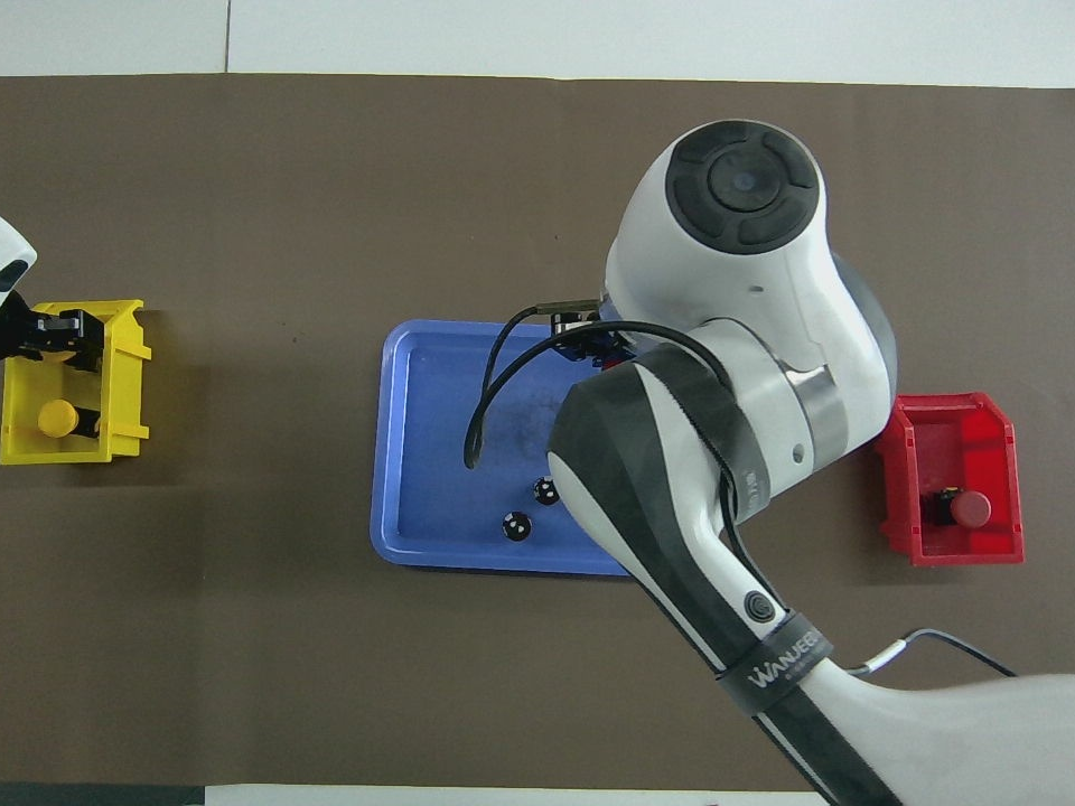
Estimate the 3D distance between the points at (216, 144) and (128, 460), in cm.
37.3
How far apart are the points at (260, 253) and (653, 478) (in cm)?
67.8
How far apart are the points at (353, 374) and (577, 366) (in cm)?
25.2
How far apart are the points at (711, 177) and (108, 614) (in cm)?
79.8
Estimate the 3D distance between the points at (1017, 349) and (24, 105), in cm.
117.4
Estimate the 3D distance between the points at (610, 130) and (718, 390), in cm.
61.3
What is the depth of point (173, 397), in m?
0.850
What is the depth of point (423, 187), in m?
0.885
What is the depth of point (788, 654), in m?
0.326
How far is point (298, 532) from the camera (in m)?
0.844
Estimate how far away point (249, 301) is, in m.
0.873
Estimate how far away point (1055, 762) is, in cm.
29.0
